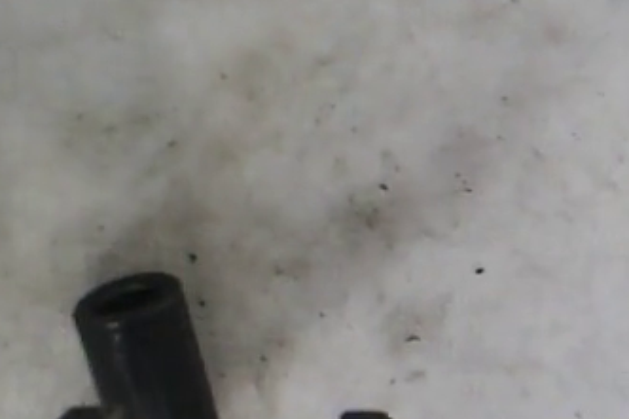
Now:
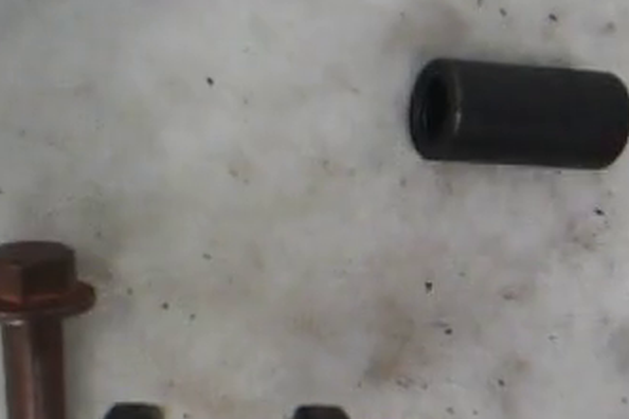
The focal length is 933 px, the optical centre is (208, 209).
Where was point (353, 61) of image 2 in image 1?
[117, 0]
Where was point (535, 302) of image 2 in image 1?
[307, 279]
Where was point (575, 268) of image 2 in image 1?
[353, 244]
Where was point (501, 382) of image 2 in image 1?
[264, 360]
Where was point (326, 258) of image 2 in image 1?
[75, 224]
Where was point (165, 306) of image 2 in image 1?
out of view
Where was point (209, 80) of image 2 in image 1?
out of view
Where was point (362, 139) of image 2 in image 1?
[124, 92]
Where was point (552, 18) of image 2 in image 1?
out of view
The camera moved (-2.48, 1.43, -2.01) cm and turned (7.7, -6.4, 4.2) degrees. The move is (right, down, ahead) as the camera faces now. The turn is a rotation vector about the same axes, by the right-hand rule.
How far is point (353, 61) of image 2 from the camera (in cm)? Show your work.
Match in image 1: (117, 0)
Lens distortion: small
With the camera's turn undone = (117, 0) rotated by (-7.7, 6.4, -4.2) degrees = (212, 133)
Shift in x = 212 - 353 = -141 px
Pixels from centre = 212 - 208 = 4 px
Depth = (focal length · move right - pixels from centre · move ahead) / shift = (933 · (-2.48) - 4 · (-2.01)) / (-141) = (-2313.84 - (-8.04)) / (-141) = -2305.8 / (-141) = 16.4 cm
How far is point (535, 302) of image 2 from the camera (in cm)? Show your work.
Match in image 1: (307, 279)
Lens distortion: small
With the camera's turn undone = (307, 279) rotated by (-7.7, 6.4, -4.2) degrees = (427, 398)
Shift in x = 427 - 535 = -108 px
Pixels from centre = 427 - 208 = 219 px
Depth = (focal length · move right - pixels from centre · move ahead) / shift = (933 · (-2.48) - 219 · (-2.01)) / (-108) = (-2313.84 - (-440.19)) / (-108) = -1873.65 / (-108) = 17.3 cm
